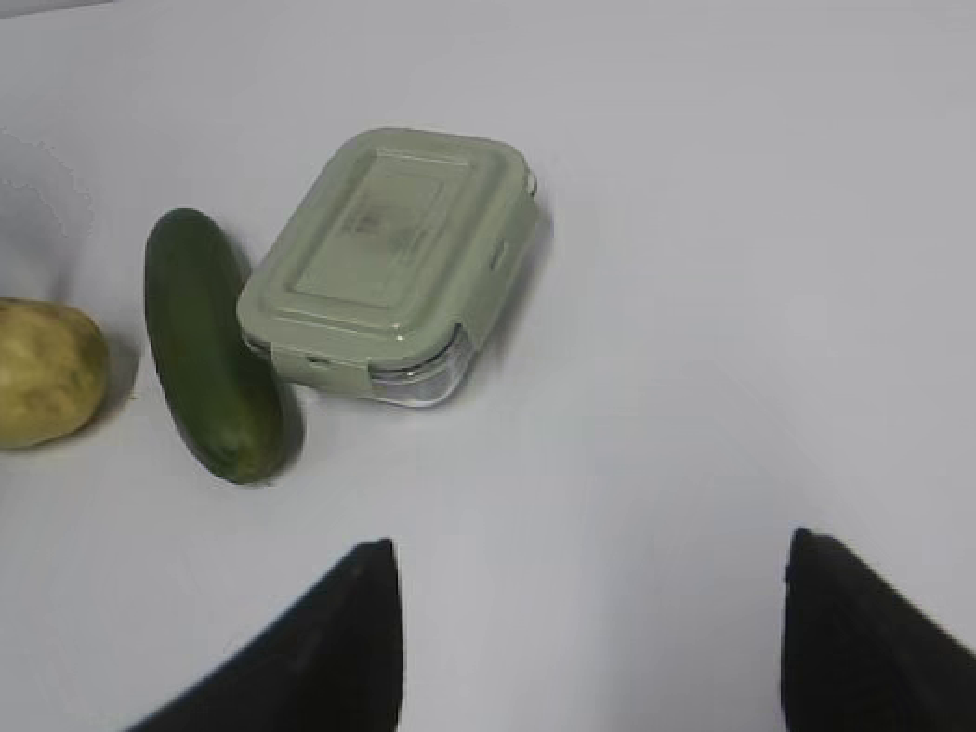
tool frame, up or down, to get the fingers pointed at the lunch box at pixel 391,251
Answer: Down
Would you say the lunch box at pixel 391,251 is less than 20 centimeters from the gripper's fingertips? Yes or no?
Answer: No
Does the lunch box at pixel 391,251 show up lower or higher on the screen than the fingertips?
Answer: Higher
